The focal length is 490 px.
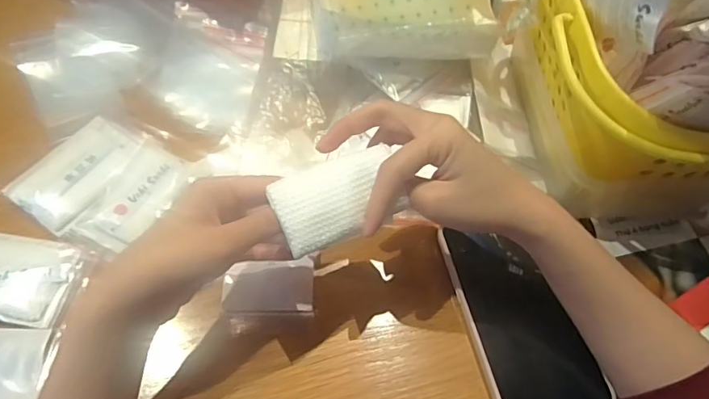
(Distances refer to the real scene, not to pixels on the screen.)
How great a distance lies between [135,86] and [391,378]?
0.357 meters

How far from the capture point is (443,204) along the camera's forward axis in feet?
0.954

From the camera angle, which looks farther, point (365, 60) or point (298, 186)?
point (365, 60)

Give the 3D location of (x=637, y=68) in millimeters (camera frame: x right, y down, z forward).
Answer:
(179, -83, 308)

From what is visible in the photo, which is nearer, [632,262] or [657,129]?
[657,129]

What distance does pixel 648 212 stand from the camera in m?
0.404

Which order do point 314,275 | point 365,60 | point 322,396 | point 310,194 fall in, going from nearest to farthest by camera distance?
1. point 310,194
2. point 322,396
3. point 314,275
4. point 365,60

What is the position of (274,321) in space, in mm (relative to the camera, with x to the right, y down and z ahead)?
(-60, 91, 361)

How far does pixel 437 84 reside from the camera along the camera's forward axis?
17.06 inches

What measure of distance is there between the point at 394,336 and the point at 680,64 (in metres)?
0.261

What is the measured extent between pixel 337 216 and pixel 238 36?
0.295m

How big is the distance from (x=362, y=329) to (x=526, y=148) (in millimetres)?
220

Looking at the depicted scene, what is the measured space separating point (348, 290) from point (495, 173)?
5.89 inches

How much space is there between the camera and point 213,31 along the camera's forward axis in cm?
50.0

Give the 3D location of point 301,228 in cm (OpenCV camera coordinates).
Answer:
(-3.1, 1.7, 28.3)

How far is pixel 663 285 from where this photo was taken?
38.3cm

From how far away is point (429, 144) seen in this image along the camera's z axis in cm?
28.3

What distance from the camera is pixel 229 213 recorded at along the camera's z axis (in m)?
0.295

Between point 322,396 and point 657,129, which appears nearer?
point 657,129

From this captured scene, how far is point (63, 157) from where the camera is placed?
0.415 meters

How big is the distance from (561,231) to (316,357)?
190 mm

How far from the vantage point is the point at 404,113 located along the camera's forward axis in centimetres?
30.3

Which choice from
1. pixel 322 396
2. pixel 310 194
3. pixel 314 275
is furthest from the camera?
pixel 314 275
